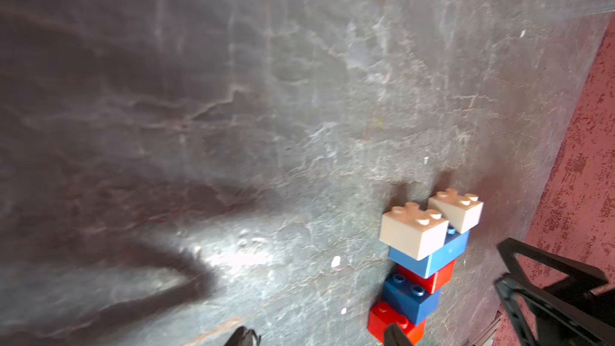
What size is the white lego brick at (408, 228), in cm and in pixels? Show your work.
Real size ≈ 4.4 cm
Opposite edges: (381, 219), (444, 241)
Size in pixels = √((444 − 381)² + (241 − 219)²) = 67 px
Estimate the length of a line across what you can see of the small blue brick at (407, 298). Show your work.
Real size ≈ 4.2 cm
Opposite edges: (383, 290), (435, 309)
Size in pixels = √((435 − 383)² + (309 − 290)²) = 55 px
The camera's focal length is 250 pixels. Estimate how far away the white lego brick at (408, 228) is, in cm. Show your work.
Distance from the camera = focal length × real size / size in pixels = 250 × 4.4 / 67 = 16.4 cm
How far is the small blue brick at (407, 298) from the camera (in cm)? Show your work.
Distance from the camera = focal length × real size / size in pixels = 250 × 4.2 / 55 = 19.1 cm
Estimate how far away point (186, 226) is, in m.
0.093
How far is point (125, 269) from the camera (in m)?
0.084
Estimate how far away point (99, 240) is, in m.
0.077
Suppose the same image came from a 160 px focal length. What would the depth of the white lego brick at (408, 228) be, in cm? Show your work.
Distance from the camera = focal length × real size / size in pixels = 160 × 4.4 / 67 = 10.5 cm
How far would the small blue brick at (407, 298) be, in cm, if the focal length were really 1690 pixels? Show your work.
Distance from the camera = focal length × real size / size in pixels = 1690 × 4.2 / 55 = 129.1 cm
